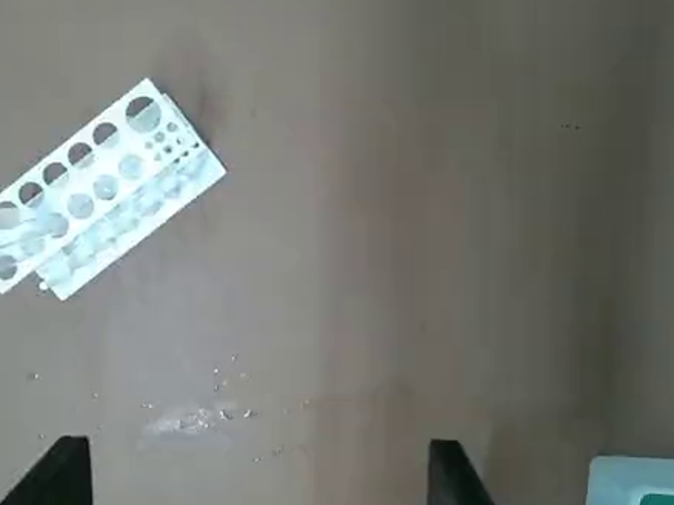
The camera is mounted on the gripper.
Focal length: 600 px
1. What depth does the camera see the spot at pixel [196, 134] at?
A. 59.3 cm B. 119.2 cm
A
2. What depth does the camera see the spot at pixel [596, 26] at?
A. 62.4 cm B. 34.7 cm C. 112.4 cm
A
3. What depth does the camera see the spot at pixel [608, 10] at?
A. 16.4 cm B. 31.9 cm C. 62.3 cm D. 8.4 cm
C
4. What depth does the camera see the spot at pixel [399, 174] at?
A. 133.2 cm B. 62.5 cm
B
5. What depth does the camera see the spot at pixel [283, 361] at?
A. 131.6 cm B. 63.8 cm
B
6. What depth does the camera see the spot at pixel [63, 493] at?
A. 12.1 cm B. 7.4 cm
A
